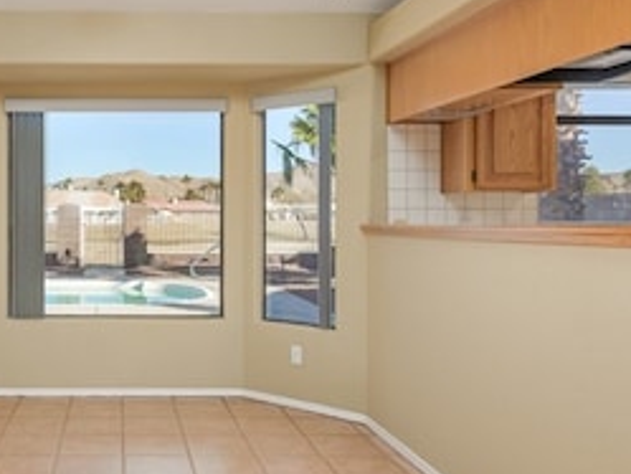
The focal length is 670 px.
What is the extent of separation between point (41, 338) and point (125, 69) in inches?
79.3

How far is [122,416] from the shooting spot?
420cm

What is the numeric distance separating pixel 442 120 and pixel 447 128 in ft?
0.47

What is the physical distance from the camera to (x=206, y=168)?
4918mm

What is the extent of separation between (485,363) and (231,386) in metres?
2.17

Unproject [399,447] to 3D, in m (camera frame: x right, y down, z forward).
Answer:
(0.40, 1.17, 4.03)

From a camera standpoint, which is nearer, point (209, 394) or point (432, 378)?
point (432, 378)

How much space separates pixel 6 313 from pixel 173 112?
1.90 meters

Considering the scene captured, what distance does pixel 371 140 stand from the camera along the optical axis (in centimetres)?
442

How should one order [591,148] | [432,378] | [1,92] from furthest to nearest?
[591,148] → [1,92] → [432,378]

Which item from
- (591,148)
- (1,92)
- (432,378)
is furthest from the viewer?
(591,148)

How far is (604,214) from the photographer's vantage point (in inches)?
211

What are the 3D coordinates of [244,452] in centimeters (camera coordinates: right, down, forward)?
(-42, 119, 376)

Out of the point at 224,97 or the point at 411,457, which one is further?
the point at 224,97

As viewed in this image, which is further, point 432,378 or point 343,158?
point 343,158

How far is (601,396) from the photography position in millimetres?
2571

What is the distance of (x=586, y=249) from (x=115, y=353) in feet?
10.4

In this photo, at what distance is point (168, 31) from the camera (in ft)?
13.3

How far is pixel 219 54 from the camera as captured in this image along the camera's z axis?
164 inches

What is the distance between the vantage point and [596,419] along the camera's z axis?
2.59 metres

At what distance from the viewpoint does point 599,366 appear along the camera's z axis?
8.48 feet

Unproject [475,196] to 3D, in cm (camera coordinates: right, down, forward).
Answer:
(91, -26, 464)

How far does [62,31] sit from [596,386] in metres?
3.27
